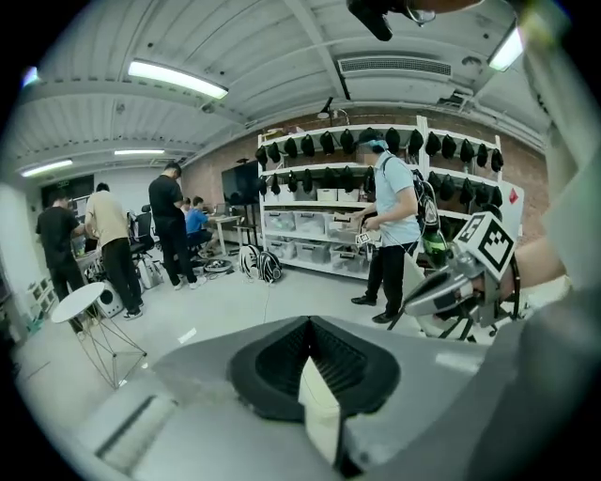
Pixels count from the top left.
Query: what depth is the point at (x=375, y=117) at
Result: 152.0 centimeters
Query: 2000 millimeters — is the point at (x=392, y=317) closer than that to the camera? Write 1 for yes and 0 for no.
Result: 1
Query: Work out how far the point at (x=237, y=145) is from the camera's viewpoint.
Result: 264.1 centimeters
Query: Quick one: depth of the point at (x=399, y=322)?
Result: 111.9 centimeters
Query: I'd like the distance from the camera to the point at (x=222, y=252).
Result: 283.9 centimeters
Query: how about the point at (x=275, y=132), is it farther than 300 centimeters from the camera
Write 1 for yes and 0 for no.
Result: 0
